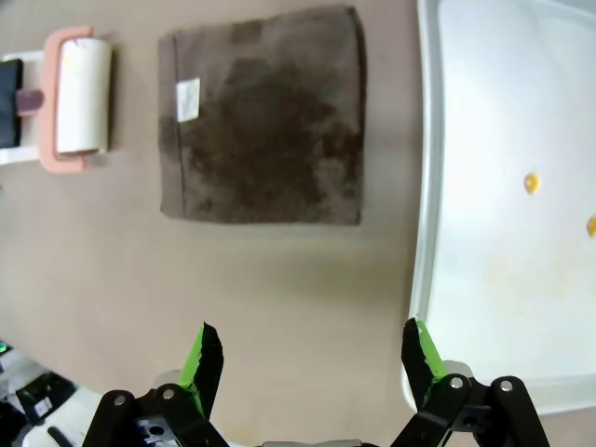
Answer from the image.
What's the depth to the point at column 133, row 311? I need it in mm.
330 mm.
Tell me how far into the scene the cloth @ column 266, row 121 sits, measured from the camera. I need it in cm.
23.9 cm.
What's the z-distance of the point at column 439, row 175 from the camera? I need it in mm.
218 mm.
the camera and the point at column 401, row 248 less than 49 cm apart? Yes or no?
Yes.
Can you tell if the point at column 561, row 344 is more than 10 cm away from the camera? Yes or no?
Yes.
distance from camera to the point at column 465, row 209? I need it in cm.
22.4 cm.
